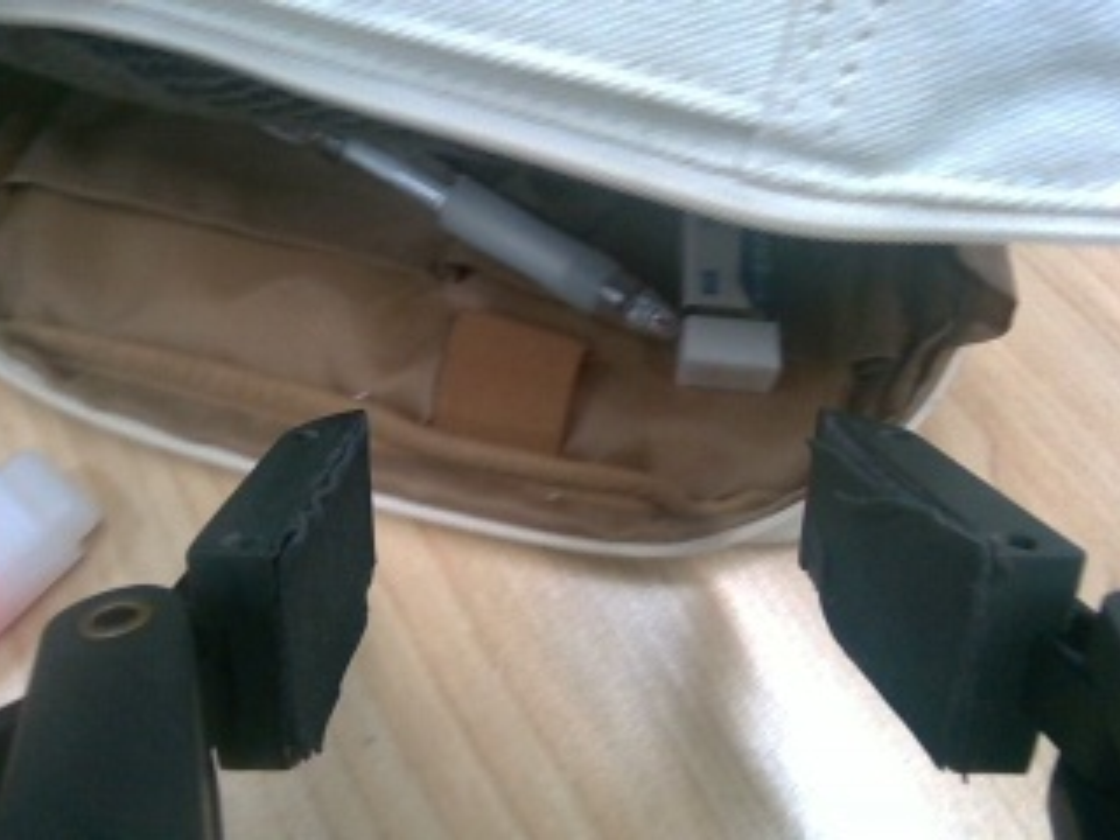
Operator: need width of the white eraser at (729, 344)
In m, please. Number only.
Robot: 0.013
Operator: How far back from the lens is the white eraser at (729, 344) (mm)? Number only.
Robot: 142
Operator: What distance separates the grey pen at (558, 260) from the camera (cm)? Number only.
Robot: 15.2
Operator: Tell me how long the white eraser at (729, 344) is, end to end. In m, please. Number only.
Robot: 0.019
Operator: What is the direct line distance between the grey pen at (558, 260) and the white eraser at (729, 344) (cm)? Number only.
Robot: 3.8
